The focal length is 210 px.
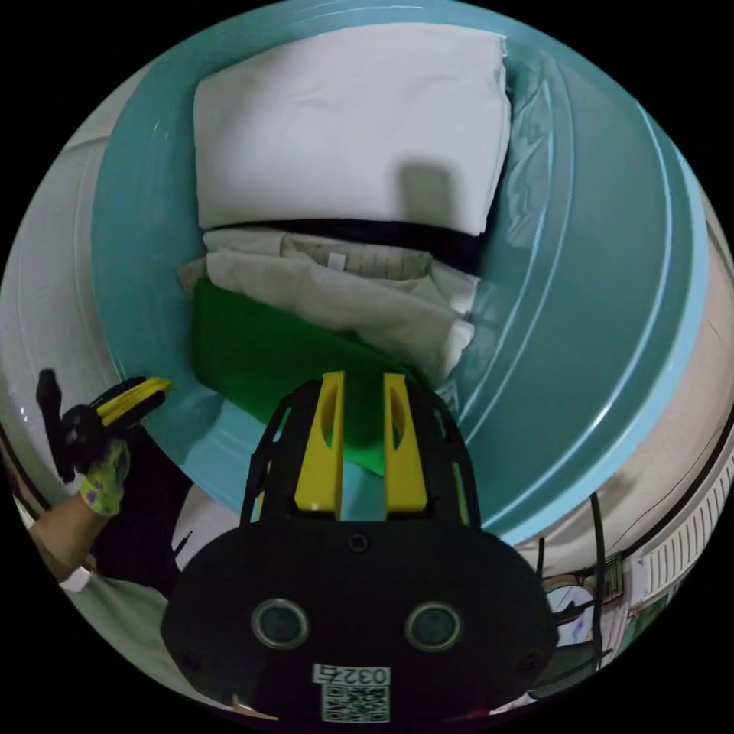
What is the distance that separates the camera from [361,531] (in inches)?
1.82

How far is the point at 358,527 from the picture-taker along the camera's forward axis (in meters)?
0.047
